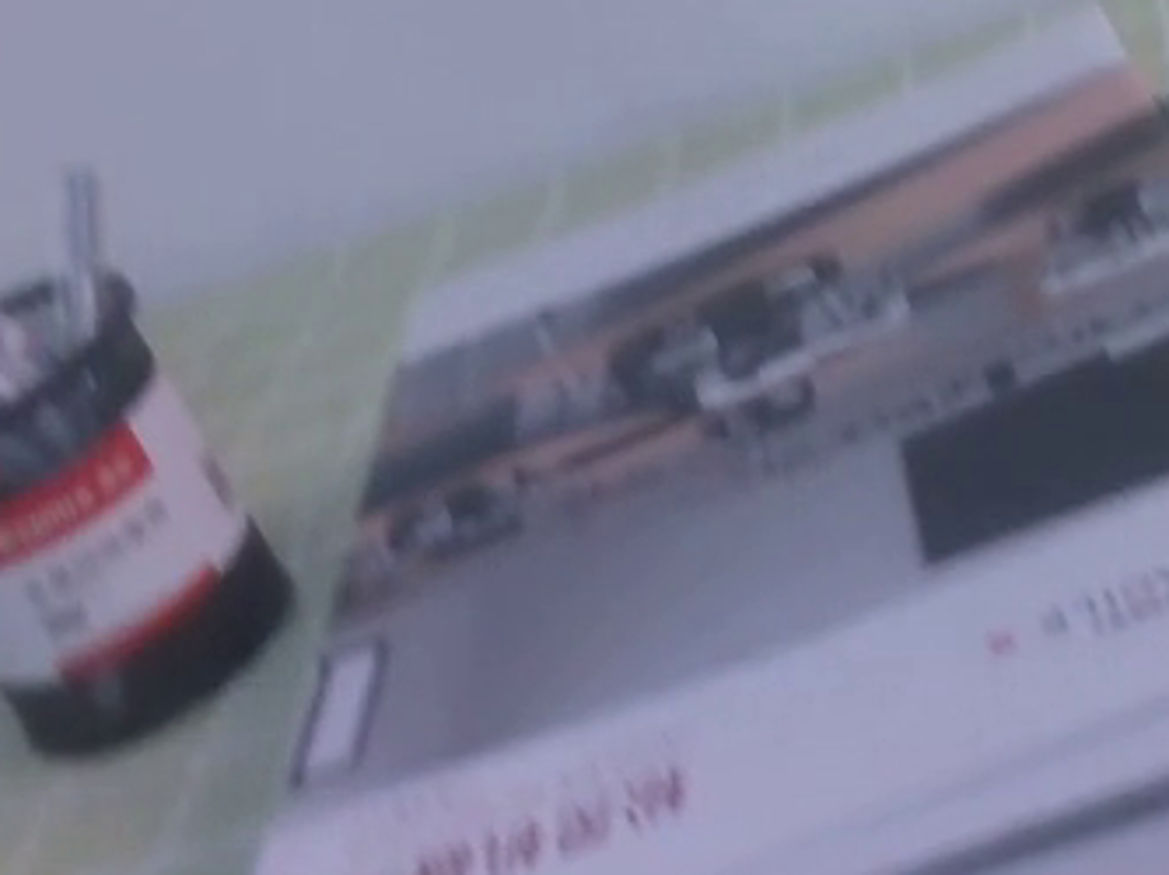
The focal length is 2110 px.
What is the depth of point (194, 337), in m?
0.82
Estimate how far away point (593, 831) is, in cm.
36.4
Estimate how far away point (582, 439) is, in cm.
49.3
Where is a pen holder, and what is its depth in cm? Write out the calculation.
Location: (85, 554)
Endpoints: (5, 405), (205, 697)
Span in the image = sqrt((205 - 5)^2 + (697 - 405)^2) = 354 px
Actual span ≈ 10.0 cm
Depth = focal length * actual span / span in the image = 2110 * 10.0 / 354 = 59.6 cm
